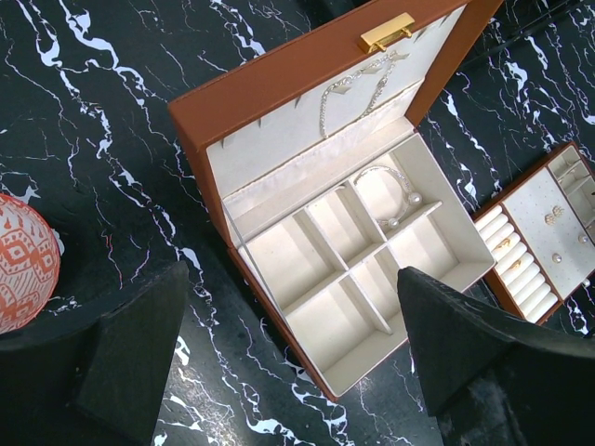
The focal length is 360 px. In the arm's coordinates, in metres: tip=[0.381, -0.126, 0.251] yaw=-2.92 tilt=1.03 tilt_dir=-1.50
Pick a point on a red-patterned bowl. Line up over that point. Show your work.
Red-patterned bowl: pixel (30, 253)
Spot straight below the gripper: (244, 275)
Error right in the image: about -0.188 m
Error up in the image: about 0.017 m
Image right, in the arm's axes = (cos(yaw), sin(yaw)) = (cos(-2.92), sin(-2.92)) = (-0.976, -0.220)
Image up, in the arm's axes = (-sin(yaw), cos(yaw)) = (0.220, -0.976)
Move = error right * image right + error up * image up = -0.188 * (-0.976, -0.220) + 0.017 * (0.220, -0.976) = (0.187, 0.025) m
Goal = tip + move = (0.381, -0.126) + (0.187, 0.025) = (0.568, -0.101) m
Distance to move = sqrt(0.187^2 + 0.025^2) = 0.189 m
Lined up to begin with (within 0.02 m)? 0.189 >= 0.02, so no
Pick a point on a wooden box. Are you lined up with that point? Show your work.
Wooden box: pixel (535, 227)
Spot straight below the gripper: (244, 275)
Error right in the image: about 0.365 m
Error up in the image: about 0.065 m
Image right, in the arm's axes = (cos(yaw), sin(yaw)) = (cos(-2.92), sin(-2.92)) = (-0.976, -0.220)
Image up, in the arm's axes = (-sin(yaw), cos(yaw)) = (0.220, -0.976)
Move = error right * image right + error up * image up = 0.365 * (-0.976, -0.220) + 0.065 * (0.220, -0.976) = (-0.342, -0.144) m
Goal = tip + move = (0.381, -0.126) + (-0.342, -0.144) = (0.039, -0.270) m
Distance to move = sqrt((-0.342)^2 + (-0.144)^2) = 0.371 m
Lined up (within 0.02 m)? 0.371 >= 0.02, so no
